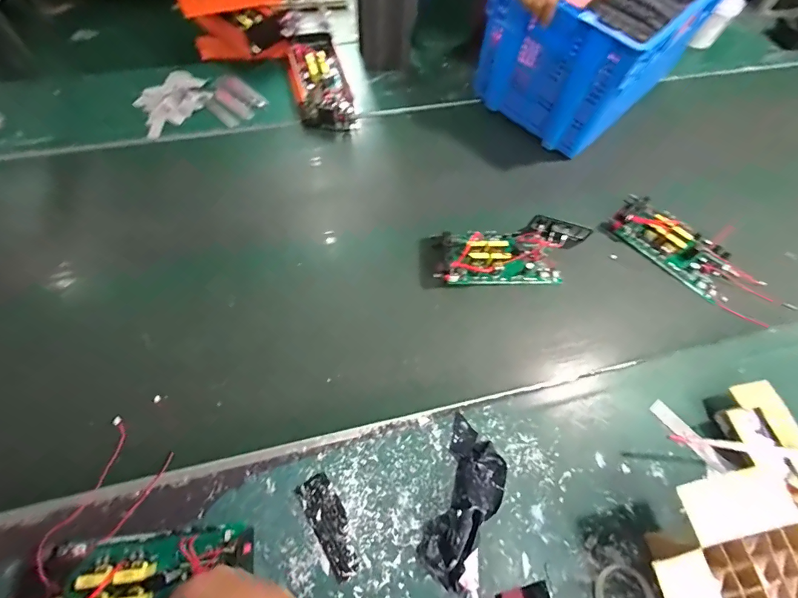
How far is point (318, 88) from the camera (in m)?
1.020
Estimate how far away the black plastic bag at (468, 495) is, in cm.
61.7
